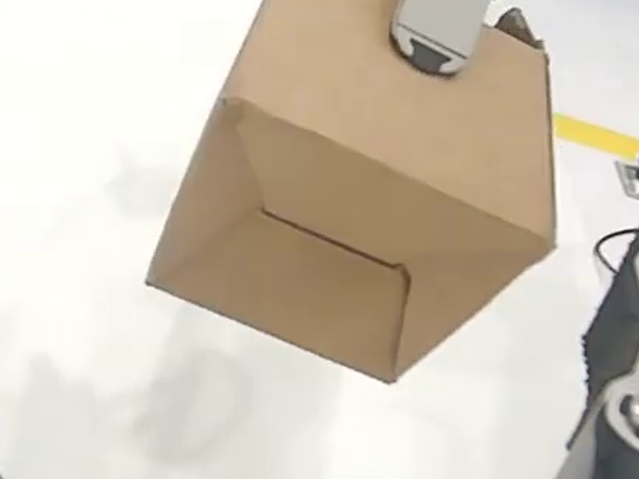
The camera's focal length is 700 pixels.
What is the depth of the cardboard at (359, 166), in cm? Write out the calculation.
True size ≈ 8.0 cm
Edges: (218, 101), (547, 252)
Apparent size = √((547 - 218)² + (252 - 101)²) = 362 px
Distance from the camera = focal length · true size / apparent size = 700 · 8.0 / 362 = 15.5 cm
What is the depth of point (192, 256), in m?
0.19
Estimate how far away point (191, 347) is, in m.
0.36
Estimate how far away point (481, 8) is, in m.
0.18
